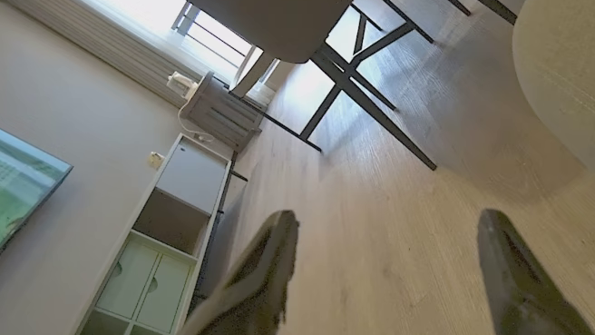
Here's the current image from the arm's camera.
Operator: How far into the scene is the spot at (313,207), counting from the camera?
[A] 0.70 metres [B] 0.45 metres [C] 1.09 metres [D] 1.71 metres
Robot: D
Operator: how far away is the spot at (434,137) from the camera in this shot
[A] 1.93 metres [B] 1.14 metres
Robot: B
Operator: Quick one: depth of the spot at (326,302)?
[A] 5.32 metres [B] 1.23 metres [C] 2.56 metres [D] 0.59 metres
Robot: B
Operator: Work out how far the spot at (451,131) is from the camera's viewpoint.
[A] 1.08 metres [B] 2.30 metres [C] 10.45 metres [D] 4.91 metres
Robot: A
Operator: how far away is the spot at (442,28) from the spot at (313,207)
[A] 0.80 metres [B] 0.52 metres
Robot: A
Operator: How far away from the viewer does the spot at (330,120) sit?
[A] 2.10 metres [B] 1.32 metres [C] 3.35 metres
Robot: A
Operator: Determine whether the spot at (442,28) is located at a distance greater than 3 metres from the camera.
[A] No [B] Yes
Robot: A
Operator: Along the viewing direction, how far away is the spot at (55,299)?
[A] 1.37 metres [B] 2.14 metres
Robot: B
